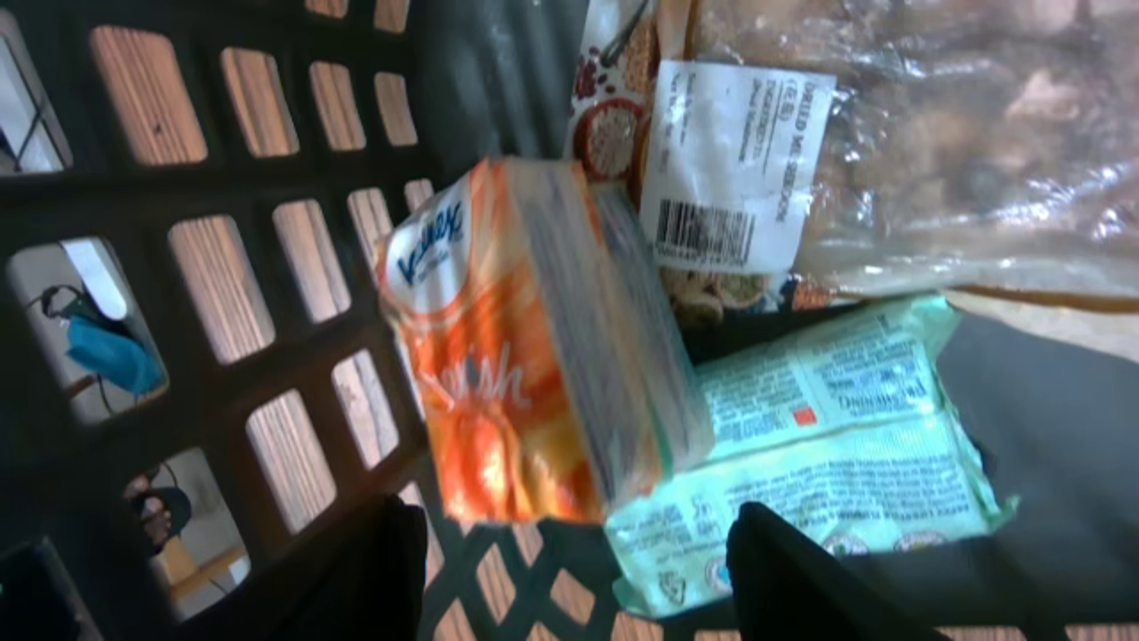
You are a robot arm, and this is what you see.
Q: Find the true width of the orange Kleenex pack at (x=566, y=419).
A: I'd say 6.5 cm.
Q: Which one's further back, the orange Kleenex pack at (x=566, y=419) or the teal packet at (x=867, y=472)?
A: The teal packet is further away.
